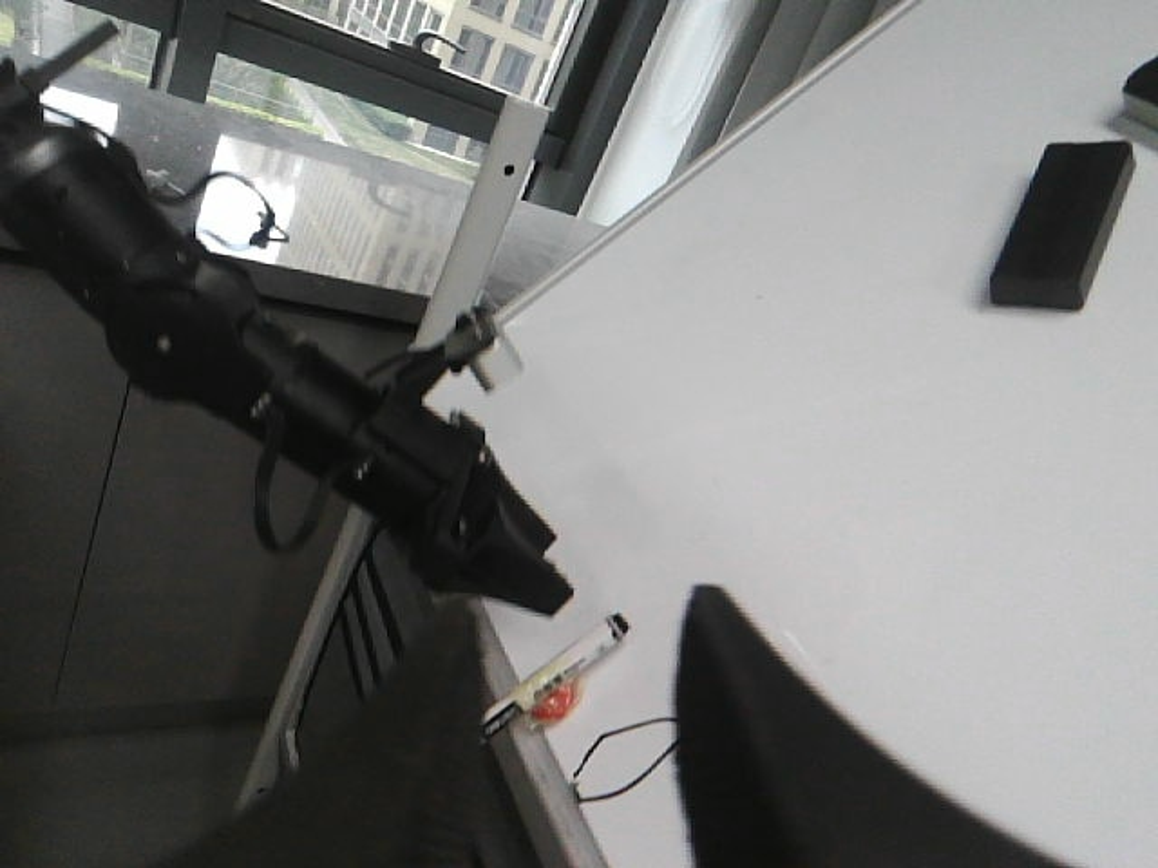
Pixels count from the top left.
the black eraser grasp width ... 53 millimetres
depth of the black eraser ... 521 millimetres
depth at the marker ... 529 millimetres
